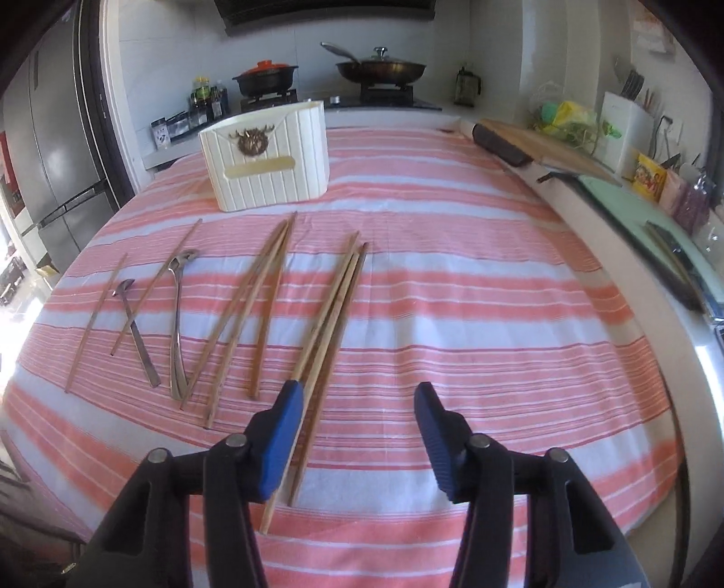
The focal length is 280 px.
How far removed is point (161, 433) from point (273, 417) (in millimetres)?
132

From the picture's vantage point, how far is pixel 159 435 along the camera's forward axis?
5.69 inches

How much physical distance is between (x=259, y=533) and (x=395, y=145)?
0.639m

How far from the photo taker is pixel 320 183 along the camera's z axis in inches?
13.26

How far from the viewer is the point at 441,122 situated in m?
0.621

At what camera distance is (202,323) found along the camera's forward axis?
0.212 metres

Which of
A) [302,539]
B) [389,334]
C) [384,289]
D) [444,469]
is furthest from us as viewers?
[384,289]

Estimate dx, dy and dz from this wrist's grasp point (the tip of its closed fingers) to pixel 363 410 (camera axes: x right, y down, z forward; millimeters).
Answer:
(3, 23, 33)

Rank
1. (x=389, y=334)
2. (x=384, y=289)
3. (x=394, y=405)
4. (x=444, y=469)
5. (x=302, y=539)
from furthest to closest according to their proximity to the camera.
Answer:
1. (x=384, y=289)
2. (x=389, y=334)
3. (x=394, y=405)
4. (x=302, y=539)
5. (x=444, y=469)

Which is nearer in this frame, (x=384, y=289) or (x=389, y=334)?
(x=389, y=334)

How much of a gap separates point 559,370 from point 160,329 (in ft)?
1.109

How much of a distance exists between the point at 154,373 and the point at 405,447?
19.7 centimetres

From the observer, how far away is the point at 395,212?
0.315m

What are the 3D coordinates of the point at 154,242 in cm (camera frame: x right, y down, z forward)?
(-29.4, -10.2, 31.5)

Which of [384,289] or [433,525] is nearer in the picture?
[433,525]

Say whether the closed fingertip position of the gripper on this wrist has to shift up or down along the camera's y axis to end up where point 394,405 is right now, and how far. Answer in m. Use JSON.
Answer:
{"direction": "down", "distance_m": 0.021}

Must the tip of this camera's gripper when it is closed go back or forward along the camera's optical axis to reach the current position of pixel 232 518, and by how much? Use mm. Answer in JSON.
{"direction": "back", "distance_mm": 85}

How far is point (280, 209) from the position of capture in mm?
334

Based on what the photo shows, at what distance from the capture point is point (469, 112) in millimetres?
707

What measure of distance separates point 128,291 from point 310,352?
253mm

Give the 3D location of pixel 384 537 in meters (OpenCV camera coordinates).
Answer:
(0.014, 0.116, 0.109)

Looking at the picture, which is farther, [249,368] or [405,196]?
[405,196]

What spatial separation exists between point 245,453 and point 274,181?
33.4 cm

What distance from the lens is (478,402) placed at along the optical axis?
0.528 feet

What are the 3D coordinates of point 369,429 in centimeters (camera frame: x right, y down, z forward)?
(0.7, 6.9, 15.4)

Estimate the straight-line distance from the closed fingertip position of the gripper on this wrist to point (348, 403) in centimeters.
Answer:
4.2

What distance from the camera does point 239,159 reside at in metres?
0.288
